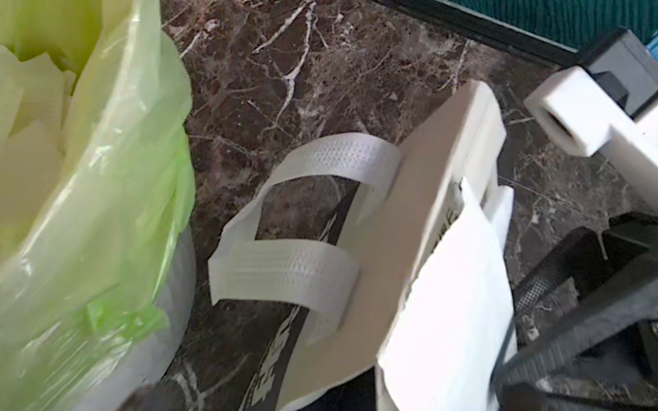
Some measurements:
- If you measured straight from the point at (392, 223) to the point at (367, 340) with a ruler, what would you get?
- 1.9 in
- From the camera, how far is the point at (559, 123)?
- 9.2 in
- Tell me how far into the scene the point at (367, 340) sits, measured from the camera.
- 7.4 in
